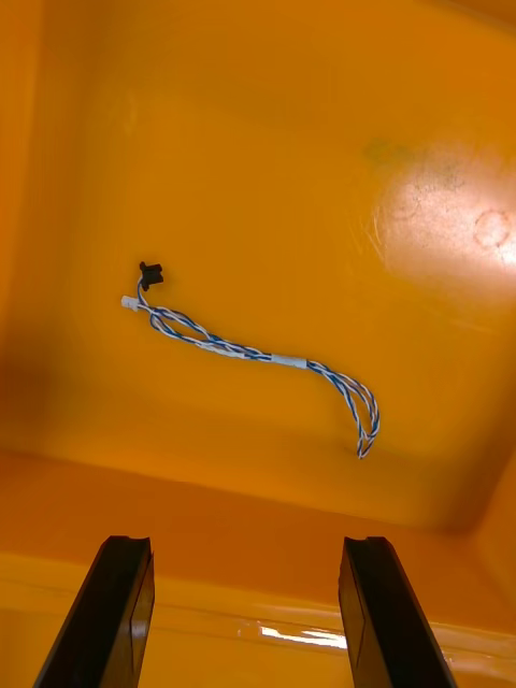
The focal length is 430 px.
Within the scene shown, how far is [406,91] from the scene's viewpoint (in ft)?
0.642

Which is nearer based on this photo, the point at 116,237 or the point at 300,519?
the point at 116,237

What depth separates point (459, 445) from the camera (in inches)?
10.05

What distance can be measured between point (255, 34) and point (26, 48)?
0.098 meters

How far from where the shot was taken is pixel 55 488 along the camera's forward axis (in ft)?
0.724

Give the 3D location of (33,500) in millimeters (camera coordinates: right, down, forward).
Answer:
(-107, 78, 210)

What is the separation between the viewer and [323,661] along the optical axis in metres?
0.303

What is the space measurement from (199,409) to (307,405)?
0.061 m

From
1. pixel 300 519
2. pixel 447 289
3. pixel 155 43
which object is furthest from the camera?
pixel 300 519

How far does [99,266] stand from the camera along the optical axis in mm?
209

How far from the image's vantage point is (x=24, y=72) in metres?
0.181

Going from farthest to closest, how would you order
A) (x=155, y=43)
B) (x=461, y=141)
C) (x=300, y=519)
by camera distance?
1. (x=300, y=519)
2. (x=461, y=141)
3. (x=155, y=43)

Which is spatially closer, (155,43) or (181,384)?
(155,43)

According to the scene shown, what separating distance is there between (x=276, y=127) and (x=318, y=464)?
0.603 ft

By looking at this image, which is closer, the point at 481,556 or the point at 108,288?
the point at 108,288

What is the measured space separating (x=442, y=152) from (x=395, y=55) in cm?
4.9

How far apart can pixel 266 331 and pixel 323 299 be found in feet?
0.112

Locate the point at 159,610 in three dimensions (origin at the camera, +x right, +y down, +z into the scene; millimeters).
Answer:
(-41, 123, 194)

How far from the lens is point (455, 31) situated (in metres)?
0.190

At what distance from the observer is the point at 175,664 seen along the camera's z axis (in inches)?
11.58

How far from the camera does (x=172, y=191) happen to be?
202 millimetres

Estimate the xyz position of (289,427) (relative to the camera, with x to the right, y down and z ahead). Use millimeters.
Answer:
(23, 48, 243)

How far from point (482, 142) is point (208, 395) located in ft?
0.617
